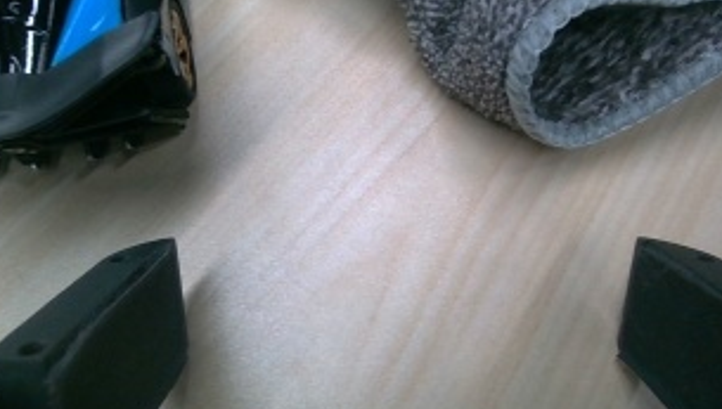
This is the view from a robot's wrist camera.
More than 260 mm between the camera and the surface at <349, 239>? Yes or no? No
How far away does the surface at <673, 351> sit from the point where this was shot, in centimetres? 8 cm
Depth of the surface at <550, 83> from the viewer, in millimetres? 108 mm
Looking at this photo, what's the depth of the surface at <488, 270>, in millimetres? 108 mm
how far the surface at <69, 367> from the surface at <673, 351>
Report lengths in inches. 3 in
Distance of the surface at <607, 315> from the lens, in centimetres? 10 cm
